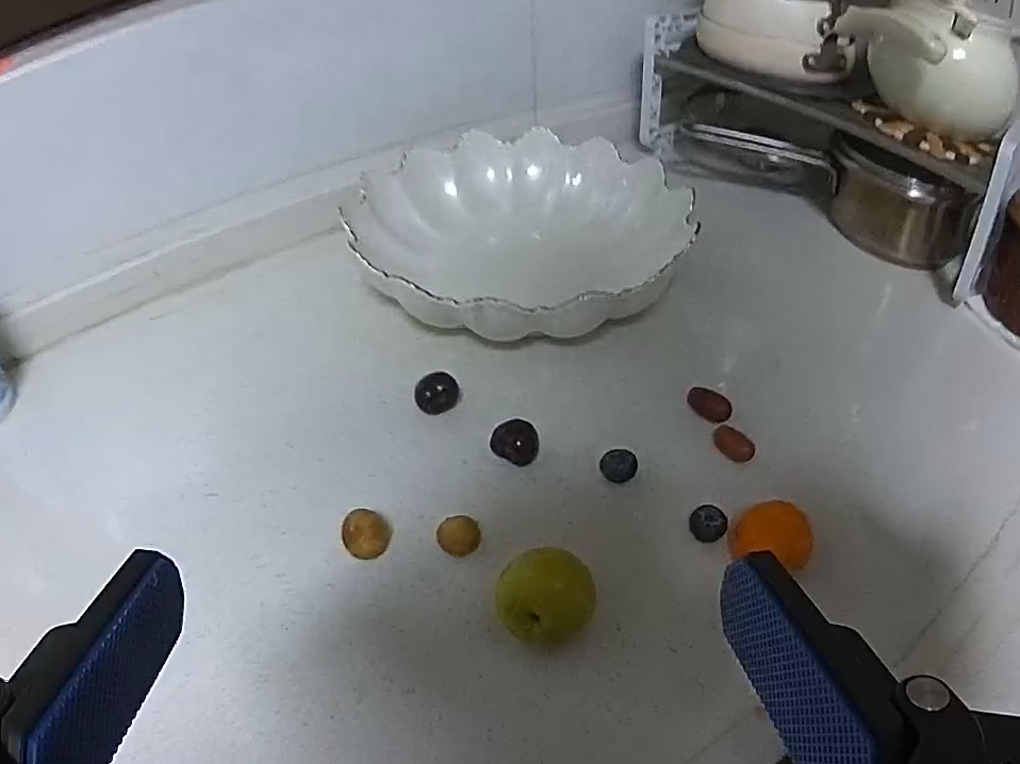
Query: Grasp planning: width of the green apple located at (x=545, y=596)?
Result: 4.9 centimeters
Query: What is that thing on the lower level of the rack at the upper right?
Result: It's a metal cooking pot with a long handle.
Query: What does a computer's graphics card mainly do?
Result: It mainly produces the images that are shown on a screen.
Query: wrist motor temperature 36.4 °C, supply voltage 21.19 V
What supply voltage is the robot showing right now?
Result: 21.19 V
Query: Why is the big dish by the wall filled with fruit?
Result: The big dish by the wall is actually empty.
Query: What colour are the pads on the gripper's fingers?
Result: Dark blue
